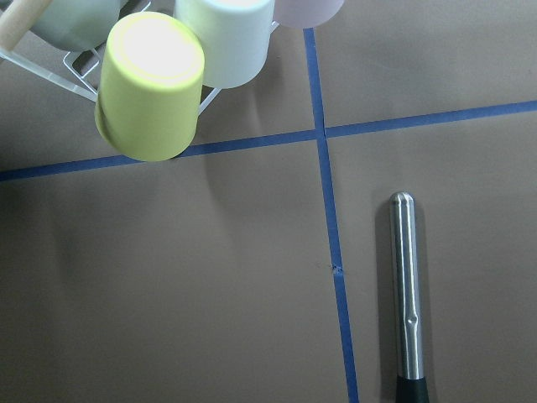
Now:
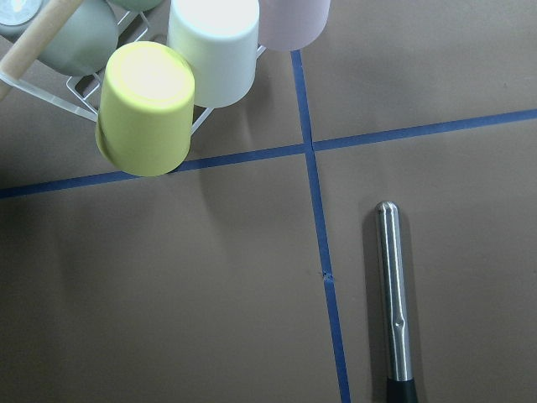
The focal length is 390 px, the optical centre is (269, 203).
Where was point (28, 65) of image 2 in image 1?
[22, 34]
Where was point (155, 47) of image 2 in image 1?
[161, 18]
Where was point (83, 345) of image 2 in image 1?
[80, 337]
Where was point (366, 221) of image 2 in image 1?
[379, 212]
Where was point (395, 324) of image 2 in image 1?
[408, 321]
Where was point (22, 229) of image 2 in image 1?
[16, 215]
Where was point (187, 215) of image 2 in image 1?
[191, 203]
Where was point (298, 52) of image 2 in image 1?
[311, 31]
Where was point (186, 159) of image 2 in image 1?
[192, 143]
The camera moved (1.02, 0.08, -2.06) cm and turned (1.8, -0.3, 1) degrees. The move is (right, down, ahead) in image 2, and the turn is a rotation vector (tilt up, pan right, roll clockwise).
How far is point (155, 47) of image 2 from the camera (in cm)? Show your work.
Match in image 1: (161, 18)
Lens distortion: small
Without the rotation = (161, 18) rotated by (-1.8, 0.3, -1) degrees = (162, 35)
Shift in y = 35 - 47 = -12 px
Pixels from centre = 35 - 203 = -168 px
Depth = (focal length × move down - pixels from centre × move ahead) / shift = (390 × 0.08 - (-168) × (-2.06)) / (-12) = (31.2 - 346.08) / (-12) = -314.88 / (-12) = 26.2 cm
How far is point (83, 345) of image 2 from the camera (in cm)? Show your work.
Match in image 1: (80, 337)
Lens distortion: small
Without the rotation = (80, 337) rotated by (-1.8, 0.3, -1) degrees = (83, 354)
Shift in y = 354 - 345 = 9 px, too small to triangulate
Depth by eye ≈ 40.4 cm
